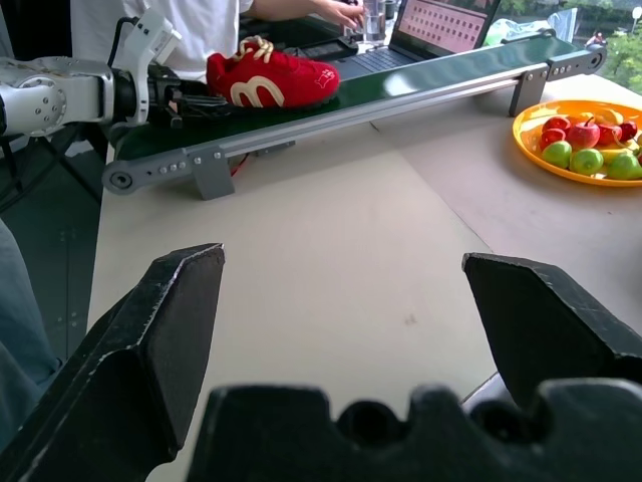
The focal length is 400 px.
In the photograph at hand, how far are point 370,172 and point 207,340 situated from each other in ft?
1.410

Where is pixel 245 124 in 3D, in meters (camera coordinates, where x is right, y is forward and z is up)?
(-0.082, 0.463, 0.136)

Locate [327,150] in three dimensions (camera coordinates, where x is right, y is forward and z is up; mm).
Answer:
(15, 536, 122)

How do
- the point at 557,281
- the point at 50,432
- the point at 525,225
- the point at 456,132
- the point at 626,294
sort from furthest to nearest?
the point at 456,132
the point at 525,225
the point at 626,294
the point at 557,281
the point at 50,432

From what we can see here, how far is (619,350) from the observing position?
0.059 meters

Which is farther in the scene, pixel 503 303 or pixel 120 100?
pixel 120 100

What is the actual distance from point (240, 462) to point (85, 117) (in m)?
0.457

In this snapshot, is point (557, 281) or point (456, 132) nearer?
point (557, 281)

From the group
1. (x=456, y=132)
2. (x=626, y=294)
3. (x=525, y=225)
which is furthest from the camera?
(x=456, y=132)

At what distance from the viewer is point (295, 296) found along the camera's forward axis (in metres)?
0.363

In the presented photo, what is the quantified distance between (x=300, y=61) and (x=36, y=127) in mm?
275

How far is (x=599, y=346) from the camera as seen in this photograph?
0.197 feet

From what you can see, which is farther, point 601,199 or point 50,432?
point 601,199

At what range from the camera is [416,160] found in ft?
1.650

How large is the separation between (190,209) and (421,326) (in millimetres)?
295

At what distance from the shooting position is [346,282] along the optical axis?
370 mm

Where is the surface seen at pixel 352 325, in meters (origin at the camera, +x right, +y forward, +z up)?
(0.031, 0.334, -0.071)

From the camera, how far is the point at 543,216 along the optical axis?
1.337 feet

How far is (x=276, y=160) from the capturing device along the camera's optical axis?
529 millimetres

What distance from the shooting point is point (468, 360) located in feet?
0.983

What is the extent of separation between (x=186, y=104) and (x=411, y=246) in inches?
11.87

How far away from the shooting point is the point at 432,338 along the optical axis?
12.48 inches
